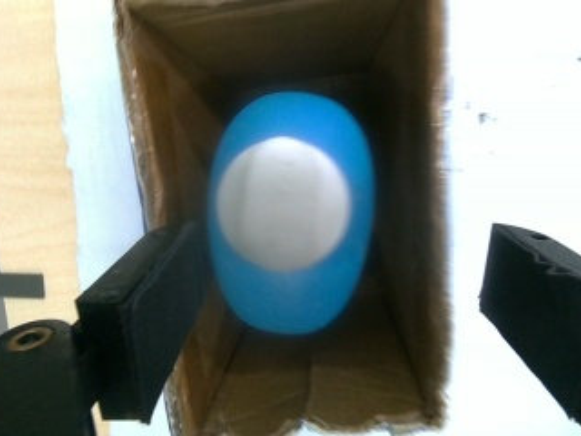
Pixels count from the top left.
distance point <531, 64> to point <15, 287> (cm) ... 44
d(point <215, 80>, point <284, 142>) (cm) ... 14
lens-to-point <423, 66> distance (cm) ... 13
proximity winner point <215, 80> vs point <505, 351> ... point <215, 80>
